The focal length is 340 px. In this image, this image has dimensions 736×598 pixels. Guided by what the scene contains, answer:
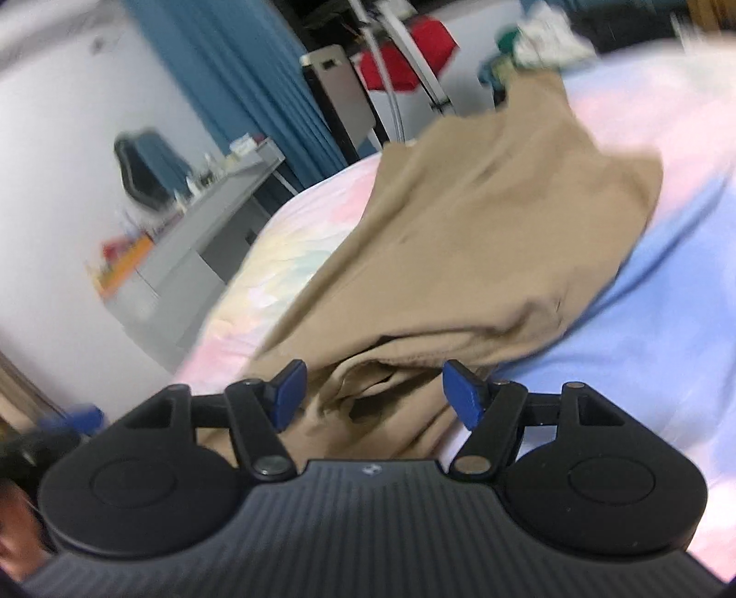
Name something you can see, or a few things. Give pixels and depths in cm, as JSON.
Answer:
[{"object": "grey desk", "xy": [193, 230], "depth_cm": 122.8}]

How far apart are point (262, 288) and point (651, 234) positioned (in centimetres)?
45.8

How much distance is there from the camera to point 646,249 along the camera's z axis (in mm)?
167

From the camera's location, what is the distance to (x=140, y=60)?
1.389 meters

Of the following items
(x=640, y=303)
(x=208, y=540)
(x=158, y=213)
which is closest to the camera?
(x=208, y=540)

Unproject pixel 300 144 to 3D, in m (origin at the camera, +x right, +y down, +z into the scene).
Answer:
(-0.412, -0.798, 1.774)

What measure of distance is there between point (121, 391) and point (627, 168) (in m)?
1.688

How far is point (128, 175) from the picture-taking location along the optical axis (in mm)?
1274

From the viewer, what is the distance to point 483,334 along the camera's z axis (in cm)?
16.2

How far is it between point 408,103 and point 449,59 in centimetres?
42.6

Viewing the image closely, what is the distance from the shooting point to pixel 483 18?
112.2 centimetres

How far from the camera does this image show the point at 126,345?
120.2cm

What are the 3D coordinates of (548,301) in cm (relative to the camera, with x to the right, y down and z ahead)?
(8.6, 0.7, 15.3)

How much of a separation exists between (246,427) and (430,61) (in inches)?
51.19

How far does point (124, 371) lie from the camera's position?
117.1cm

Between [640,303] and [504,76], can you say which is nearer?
[640,303]

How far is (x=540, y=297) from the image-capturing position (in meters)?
0.153

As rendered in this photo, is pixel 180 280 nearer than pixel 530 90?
No
